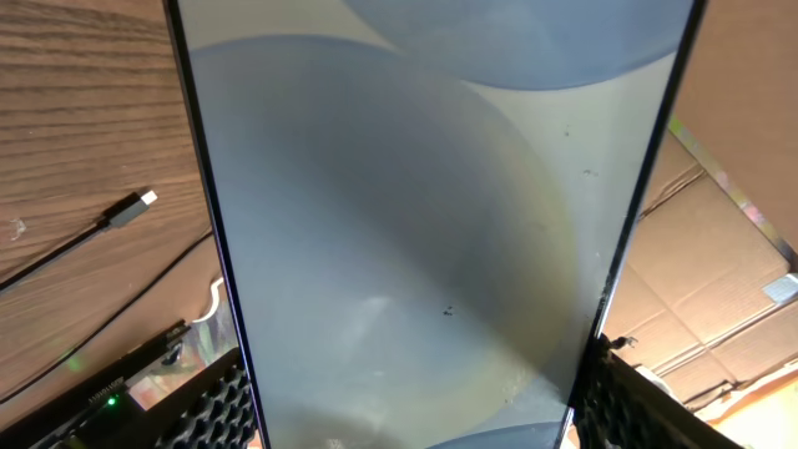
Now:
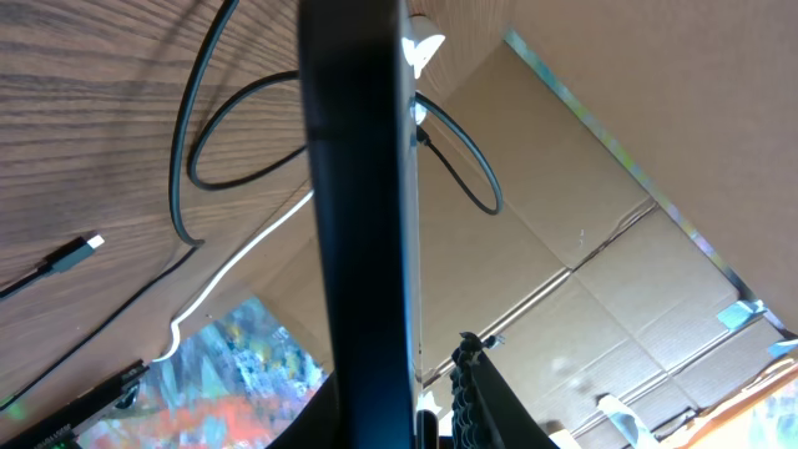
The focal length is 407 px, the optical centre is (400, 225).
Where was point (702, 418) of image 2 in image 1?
[739, 391]
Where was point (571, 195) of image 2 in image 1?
hidden
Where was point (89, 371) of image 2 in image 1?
[138, 328]
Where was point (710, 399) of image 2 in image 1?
[749, 373]
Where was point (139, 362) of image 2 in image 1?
[181, 322]
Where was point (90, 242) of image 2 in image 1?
[144, 198]
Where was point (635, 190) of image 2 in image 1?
[682, 157]
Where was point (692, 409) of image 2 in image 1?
[729, 383]
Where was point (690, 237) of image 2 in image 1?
[739, 206]
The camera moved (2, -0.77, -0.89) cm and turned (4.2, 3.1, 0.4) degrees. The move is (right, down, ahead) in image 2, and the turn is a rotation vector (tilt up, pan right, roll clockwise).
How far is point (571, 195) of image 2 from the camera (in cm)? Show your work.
In image 1: hidden, so can't triangulate
Depth: about 82.4 cm
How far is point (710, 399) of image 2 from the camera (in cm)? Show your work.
In image 1: (749, 373)
Lens distortion: small
Without the rotation = (749, 373) rotated by (-4.2, -3.1, -0.4) degrees = (723, 398)
Shift in x = 723 - 710 = 13 px
Pixels from centre = 723 - 400 = 323 px
Depth = (focal length * move right - pixels from centre * move ahead) / shift = (407 * 2 - 323 * (-0.89)) / 13 = (814 - (-287.47)) / 13 = 1101.47 / 13 = 84.7 cm
